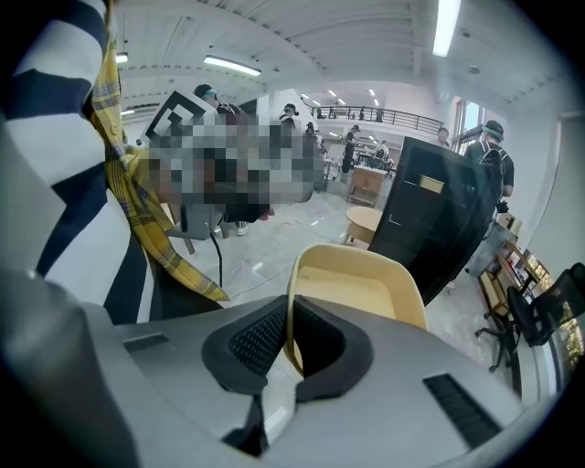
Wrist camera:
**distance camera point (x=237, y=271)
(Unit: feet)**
3.4

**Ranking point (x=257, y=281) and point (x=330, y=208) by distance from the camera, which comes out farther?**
point (x=330, y=208)

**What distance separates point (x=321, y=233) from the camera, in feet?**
5.5

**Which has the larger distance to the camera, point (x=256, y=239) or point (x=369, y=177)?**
point (x=369, y=177)

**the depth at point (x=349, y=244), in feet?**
4.9

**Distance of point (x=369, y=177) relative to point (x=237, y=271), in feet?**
8.4

